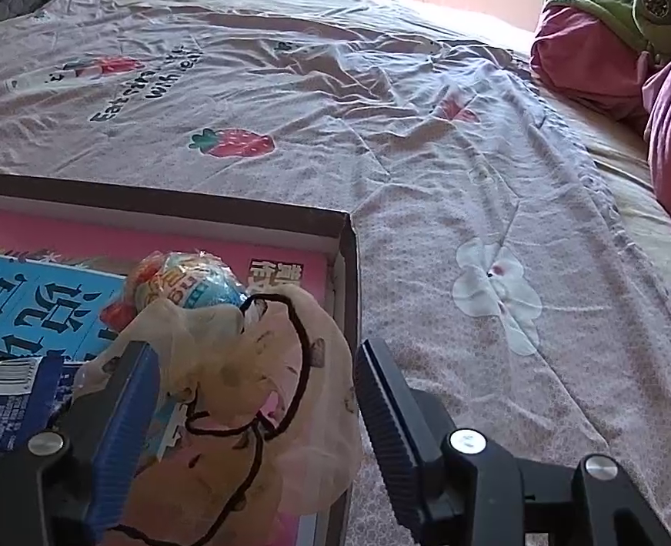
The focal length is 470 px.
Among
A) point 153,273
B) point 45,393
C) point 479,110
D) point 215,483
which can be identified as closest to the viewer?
point 215,483

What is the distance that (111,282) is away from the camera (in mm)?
246

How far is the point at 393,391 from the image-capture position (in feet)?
0.316

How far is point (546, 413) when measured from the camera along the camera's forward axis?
0.740ft

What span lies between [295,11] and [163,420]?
1.052 meters

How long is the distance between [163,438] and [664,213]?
569mm

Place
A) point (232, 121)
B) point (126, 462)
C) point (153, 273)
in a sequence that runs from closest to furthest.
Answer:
1. point (126, 462)
2. point (153, 273)
3. point (232, 121)

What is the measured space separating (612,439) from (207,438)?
0.212 m

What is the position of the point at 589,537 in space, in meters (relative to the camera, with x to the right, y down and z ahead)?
(0.042, 0.042, 0.058)

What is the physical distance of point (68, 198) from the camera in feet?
0.919

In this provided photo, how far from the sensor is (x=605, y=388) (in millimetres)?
242

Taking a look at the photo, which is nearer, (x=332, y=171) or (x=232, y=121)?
(x=332, y=171)

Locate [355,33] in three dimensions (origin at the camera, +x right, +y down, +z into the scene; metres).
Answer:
(0.045, -0.405, 0.736)

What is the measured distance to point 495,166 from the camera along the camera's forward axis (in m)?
0.436

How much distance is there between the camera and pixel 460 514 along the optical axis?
69mm

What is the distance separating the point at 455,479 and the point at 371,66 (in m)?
0.625

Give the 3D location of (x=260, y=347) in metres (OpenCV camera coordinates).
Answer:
(-0.020, 0.021, 0.127)

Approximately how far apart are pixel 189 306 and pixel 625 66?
80.5cm

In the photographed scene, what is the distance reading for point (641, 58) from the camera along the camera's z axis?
613mm

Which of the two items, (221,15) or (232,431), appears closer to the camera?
(232,431)

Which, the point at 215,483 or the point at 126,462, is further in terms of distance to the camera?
the point at 215,483

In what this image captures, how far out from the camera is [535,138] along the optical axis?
47.5cm

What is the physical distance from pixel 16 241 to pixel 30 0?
1115 mm
